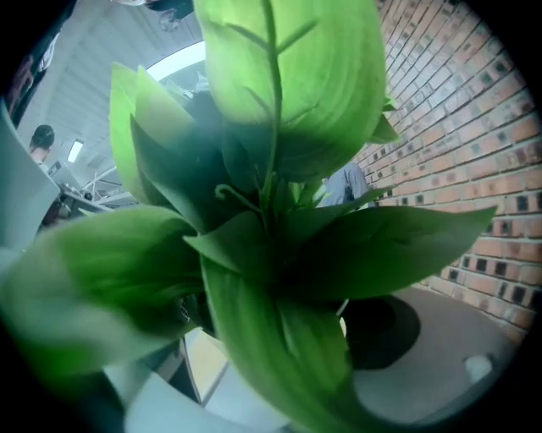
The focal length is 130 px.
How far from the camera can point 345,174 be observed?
2.413 feet

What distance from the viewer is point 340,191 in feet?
2.51
